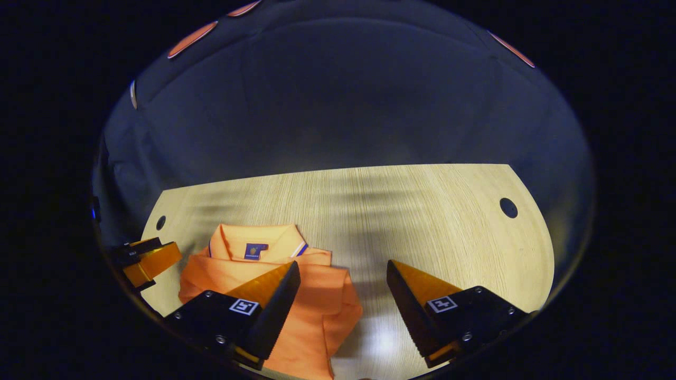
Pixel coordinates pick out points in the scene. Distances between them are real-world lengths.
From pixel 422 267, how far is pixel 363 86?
272 mm

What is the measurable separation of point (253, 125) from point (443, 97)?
29.1 centimetres

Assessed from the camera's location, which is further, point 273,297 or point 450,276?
point 450,276

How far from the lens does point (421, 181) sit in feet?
0.960

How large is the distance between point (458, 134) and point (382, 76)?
183 millimetres

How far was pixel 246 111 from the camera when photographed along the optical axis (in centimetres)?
19.6

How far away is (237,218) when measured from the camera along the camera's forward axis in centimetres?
27.2

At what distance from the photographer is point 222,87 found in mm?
149

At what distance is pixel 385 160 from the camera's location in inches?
12.39

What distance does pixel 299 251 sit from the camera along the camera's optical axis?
0.686 ft

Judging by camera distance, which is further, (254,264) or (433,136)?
(433,136)

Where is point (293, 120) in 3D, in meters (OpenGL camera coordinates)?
(-0.066, 0.123, -0.222)

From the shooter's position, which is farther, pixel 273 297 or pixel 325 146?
pixel 325 146

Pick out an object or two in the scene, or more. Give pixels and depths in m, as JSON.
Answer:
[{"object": "light wood table", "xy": [422, 211], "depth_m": 0.245}, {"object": "shirt", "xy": [322, 295], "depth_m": 0.165}]

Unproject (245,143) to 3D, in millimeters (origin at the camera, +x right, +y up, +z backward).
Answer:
(-165, 101, -255)

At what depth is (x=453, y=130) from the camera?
225 mm

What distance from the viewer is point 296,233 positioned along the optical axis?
0.230 m

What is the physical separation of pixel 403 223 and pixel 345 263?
10.7 centimetres
